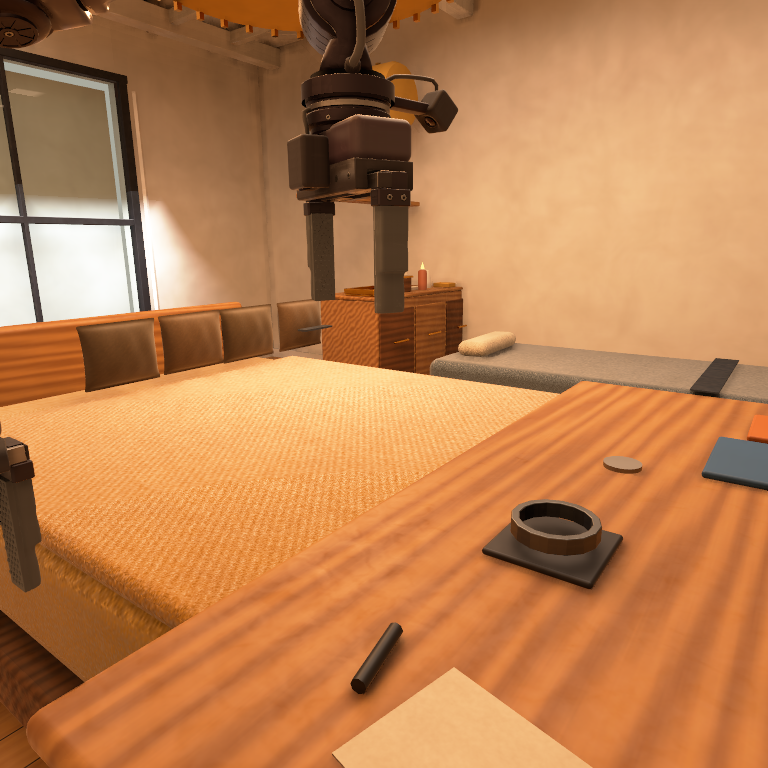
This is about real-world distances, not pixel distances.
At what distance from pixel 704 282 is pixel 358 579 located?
377.8 centimetres

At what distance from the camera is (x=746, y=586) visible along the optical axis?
65.4cm

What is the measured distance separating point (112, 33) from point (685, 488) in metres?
5.251

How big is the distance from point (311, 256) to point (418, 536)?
0.437m

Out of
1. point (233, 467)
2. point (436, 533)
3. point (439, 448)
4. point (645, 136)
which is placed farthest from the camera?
point (645, 136)

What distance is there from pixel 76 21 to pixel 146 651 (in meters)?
0.683

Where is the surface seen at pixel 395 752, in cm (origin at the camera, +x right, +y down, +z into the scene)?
(0.9, 28.7, 44.3)

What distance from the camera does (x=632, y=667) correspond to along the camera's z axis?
53.2 centimetres

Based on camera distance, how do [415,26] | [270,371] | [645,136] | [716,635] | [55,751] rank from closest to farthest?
[55,751]
[716,635]
[270,371]
[645,136]
[415,26]

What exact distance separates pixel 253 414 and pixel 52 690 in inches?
39.75

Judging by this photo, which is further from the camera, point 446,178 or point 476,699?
point 446,178

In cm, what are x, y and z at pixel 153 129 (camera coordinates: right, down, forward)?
(-194.7, -214.9, 480.5)

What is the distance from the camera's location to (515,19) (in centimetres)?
405.6

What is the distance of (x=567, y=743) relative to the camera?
45.2cm

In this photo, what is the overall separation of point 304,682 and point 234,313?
8.167ft

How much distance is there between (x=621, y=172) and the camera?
3.846 metres

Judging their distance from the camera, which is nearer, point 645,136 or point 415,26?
point 645,136

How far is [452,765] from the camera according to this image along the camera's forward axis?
0.432 m

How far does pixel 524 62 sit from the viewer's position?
4077 millimetres

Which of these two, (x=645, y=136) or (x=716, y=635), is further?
(x=645, y=136)

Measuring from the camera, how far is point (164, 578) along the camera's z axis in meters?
1.039

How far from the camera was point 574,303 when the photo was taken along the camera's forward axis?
4.206 metres

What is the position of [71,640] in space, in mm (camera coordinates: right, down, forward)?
(-655, 538, 1193)
